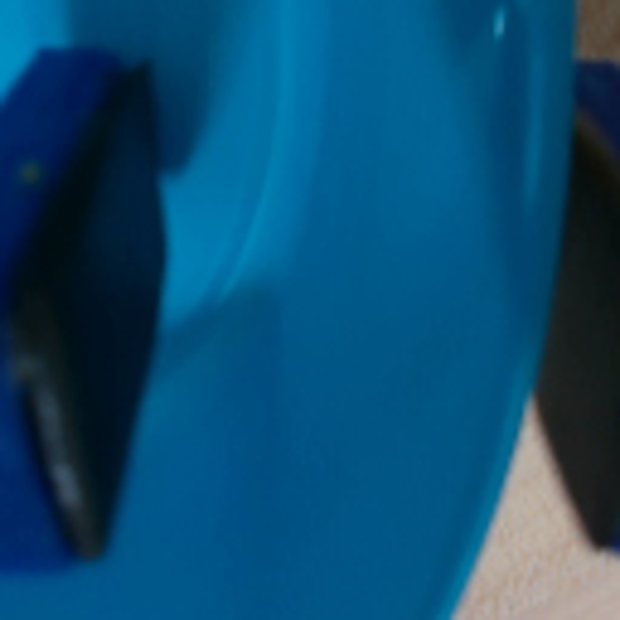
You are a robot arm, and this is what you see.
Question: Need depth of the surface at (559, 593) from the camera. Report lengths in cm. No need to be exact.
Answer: ~11 centimetres

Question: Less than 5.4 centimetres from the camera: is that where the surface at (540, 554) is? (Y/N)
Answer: N

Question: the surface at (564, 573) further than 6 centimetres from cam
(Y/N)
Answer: Y

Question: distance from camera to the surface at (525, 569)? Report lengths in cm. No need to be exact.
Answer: ~11 centimetres

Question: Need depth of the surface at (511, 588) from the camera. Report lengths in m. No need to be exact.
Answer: ~0.11 metres

